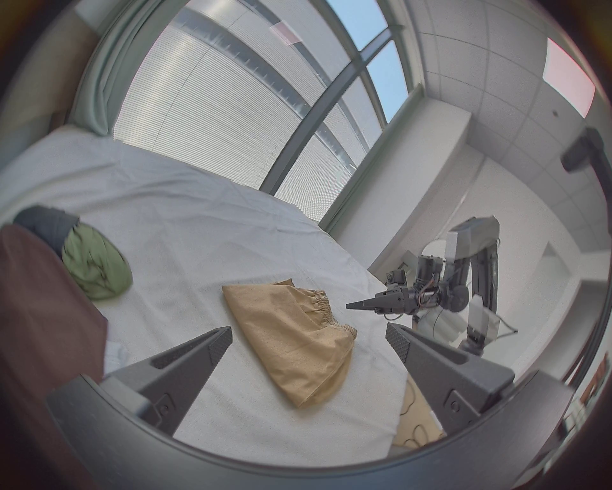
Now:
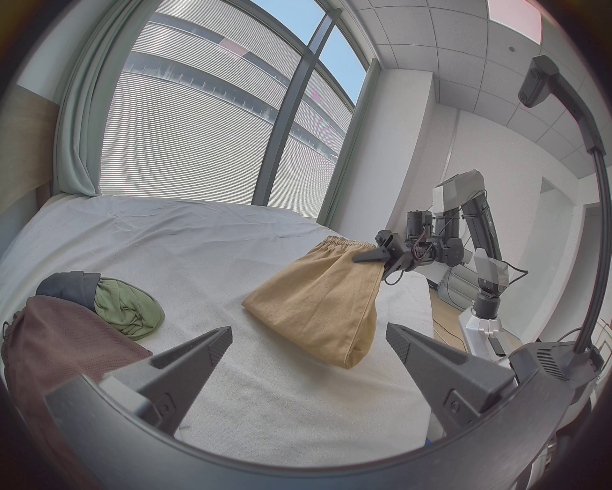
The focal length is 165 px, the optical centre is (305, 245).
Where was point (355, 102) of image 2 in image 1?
[388, 120]
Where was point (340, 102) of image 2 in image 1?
[374, 116]
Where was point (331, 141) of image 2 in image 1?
[353, 152]
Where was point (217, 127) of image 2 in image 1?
[246, 105]
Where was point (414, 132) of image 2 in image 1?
[437, 165]
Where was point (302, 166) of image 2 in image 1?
[319, 168]
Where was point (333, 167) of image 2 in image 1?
[348, 177]
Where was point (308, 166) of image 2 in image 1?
[325, 169]
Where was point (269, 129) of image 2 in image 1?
[297, 123]
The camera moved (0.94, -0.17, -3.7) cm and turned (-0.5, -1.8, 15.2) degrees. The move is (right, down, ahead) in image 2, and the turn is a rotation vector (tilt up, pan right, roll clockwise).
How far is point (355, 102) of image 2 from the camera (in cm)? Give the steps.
Match in image 1: (388, 120)
Lens distortion: too large to triangulate
Depth by eye: about 181.0 cm
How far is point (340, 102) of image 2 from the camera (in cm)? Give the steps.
Match in image 1: (374, 116)
Lens distortion: too large to triangulate
Depth by eye: about 167.2 cm
